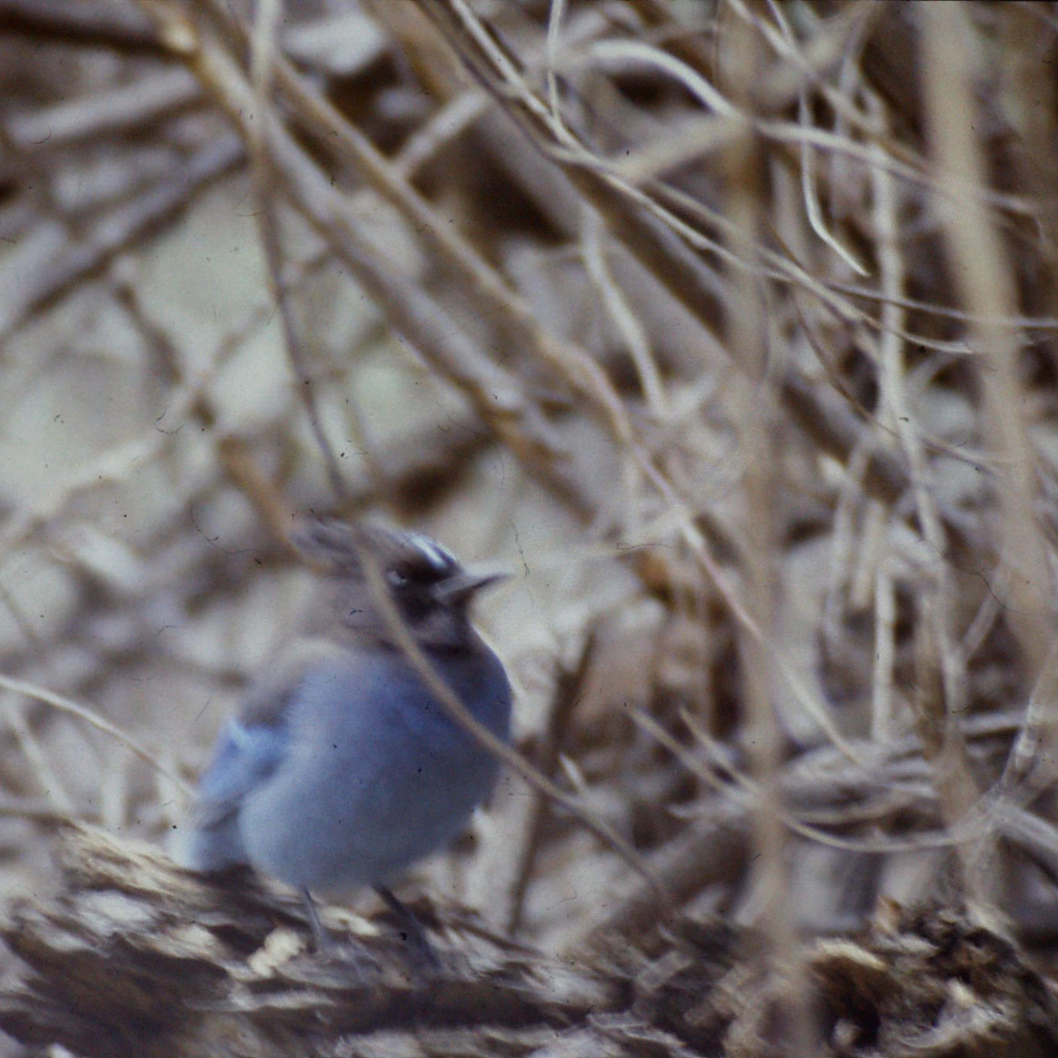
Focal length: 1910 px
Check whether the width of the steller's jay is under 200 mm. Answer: yes
